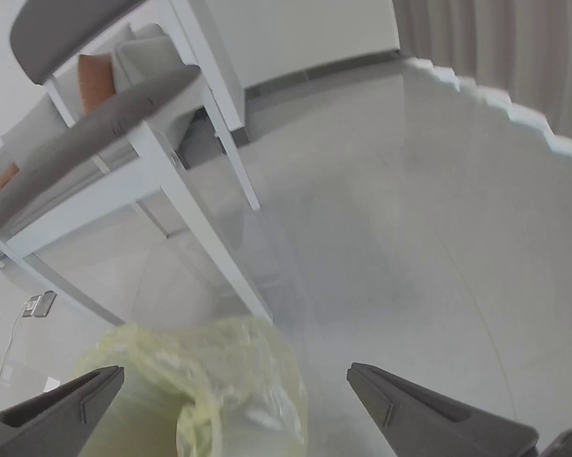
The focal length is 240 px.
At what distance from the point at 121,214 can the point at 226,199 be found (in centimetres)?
61.5

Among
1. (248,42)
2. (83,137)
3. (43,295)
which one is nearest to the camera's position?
(83,137)

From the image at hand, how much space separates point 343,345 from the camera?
410mm

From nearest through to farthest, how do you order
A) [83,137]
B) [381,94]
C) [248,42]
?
[83,137]
[381,94]
[248,42]

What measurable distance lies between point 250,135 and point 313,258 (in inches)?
32.63

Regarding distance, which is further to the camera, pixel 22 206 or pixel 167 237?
pixel 167 237

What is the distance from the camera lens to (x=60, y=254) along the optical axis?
0.937 metres

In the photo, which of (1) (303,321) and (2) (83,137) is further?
(1) (303,321)

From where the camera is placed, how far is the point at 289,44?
1.377 m

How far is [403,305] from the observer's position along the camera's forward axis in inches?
17.12

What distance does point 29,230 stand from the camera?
8.51 inches

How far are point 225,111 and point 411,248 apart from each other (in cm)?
87.4

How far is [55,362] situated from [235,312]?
2.155 feet

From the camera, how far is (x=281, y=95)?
1.485 meters

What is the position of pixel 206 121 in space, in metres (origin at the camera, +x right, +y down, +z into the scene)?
(-0.527, -0.757, 1.560)

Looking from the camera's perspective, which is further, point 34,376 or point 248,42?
point 248,42

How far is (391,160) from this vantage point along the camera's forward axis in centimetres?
74.4

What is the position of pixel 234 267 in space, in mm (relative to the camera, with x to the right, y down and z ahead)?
(-71, 55, 330)

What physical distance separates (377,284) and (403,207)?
0.233 metres

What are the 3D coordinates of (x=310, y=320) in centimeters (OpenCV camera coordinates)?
(5.2, 17.8, 45.7)

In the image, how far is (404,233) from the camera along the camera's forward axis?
54.8 centimetres

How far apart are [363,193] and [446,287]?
0.328 m

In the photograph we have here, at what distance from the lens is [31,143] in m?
1.096
